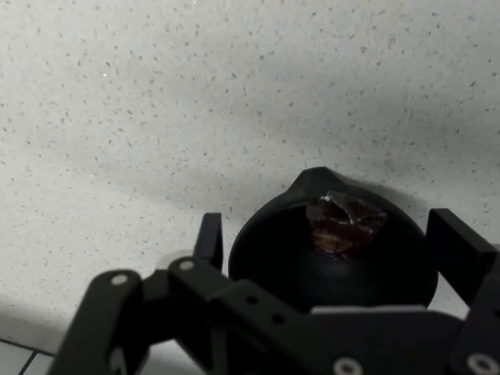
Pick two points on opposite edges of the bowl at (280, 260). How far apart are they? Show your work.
Real size ≈ 11.4 cm
Edge pixels: (256, 212), (433, 296)
Size in pixels = √((433 − 256)² + (296 − 212)²) = 196 px
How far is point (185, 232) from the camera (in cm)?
30.5
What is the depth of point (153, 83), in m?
0.240
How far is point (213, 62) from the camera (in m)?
0.227
